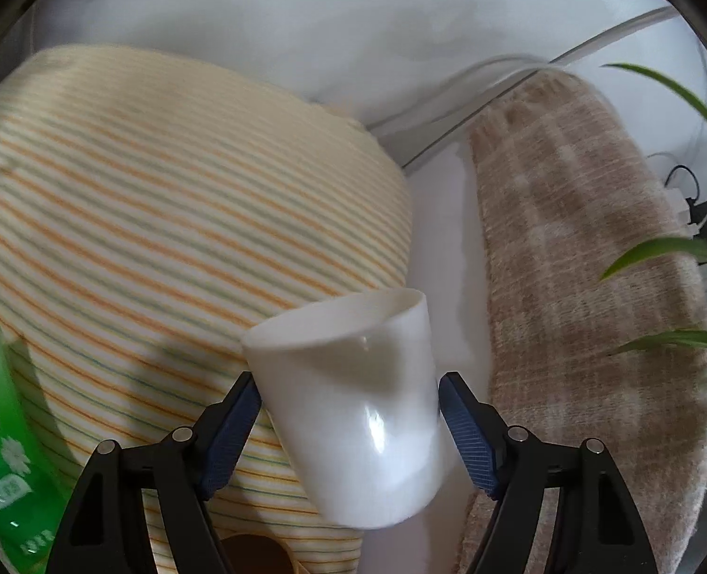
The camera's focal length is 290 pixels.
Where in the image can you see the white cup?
(x=357, y=410)
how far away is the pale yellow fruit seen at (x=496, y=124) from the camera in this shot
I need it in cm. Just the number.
Not in the image
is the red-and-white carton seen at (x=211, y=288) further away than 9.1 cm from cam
No red-and-white carton in this image
